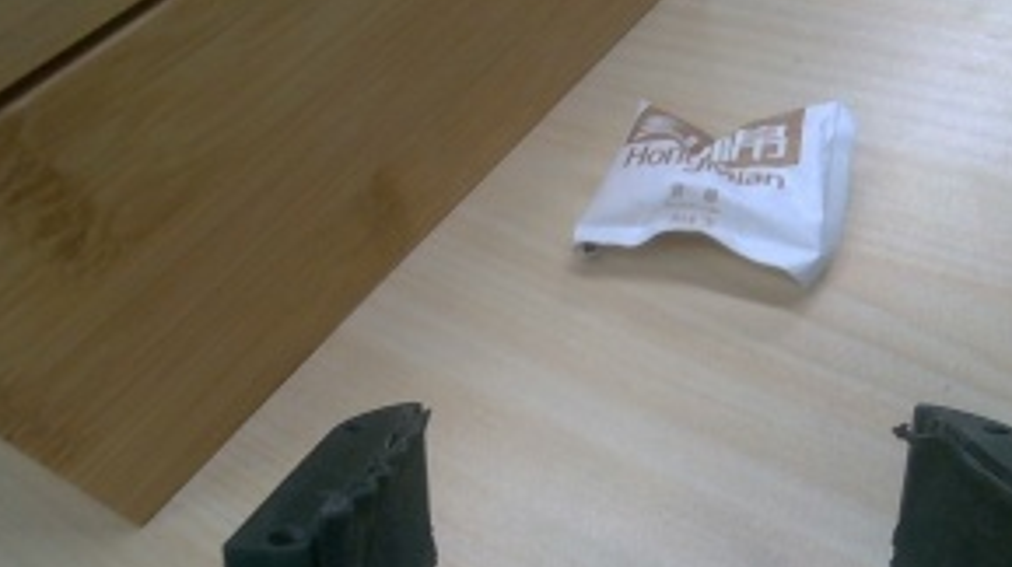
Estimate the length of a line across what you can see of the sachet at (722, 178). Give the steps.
True size: about 5.2 cm
Endpoints: (613, 162), (845, 196)
Apparent size = sqrt((845 - 613)^2 + (196 - 162)^2) = 234 px
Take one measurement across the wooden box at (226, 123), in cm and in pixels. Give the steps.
True size: about 7.1 cm
Endpoints: (130, 29), (380, 275)
Apparent size = sqrt((380 - 130)^2 + (275 - 29)^2) = 351 px
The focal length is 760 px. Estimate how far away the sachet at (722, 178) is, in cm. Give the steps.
Distance from the camera = focal length * true size / apparent size = 760 * 5.2 / 234 = 16.9 cm
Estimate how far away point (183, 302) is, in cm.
14.1
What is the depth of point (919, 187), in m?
0.176
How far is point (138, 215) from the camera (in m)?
0.127
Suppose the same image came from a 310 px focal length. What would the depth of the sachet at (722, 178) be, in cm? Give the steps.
Distance from the camera = focal length * true size / apparent size = 310 * 5.2 / 234 = 6.9 cm
